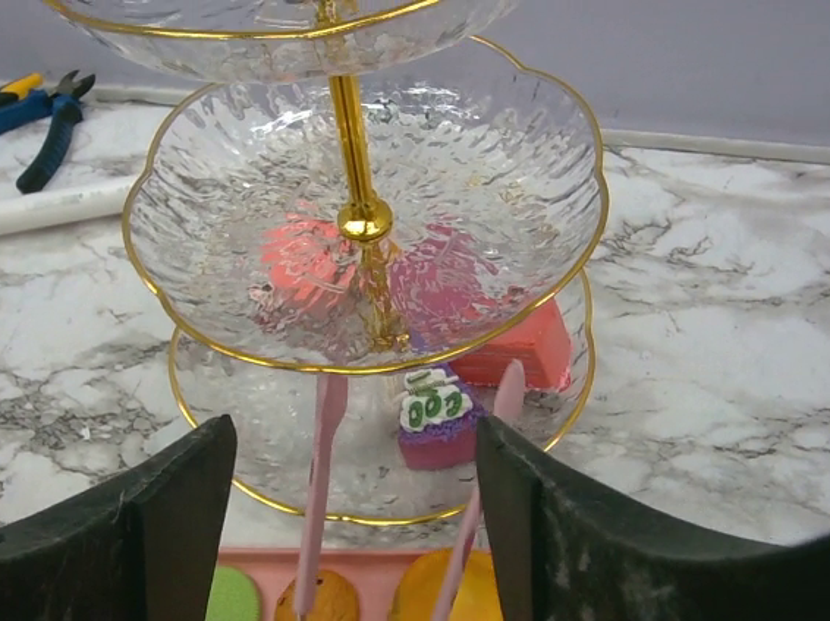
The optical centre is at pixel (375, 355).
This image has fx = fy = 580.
**What are the camera-frame x, y, z coordinates of the green macaron, in mm? The axes are x right, y down, z forward.**
[-69, 128, 277]

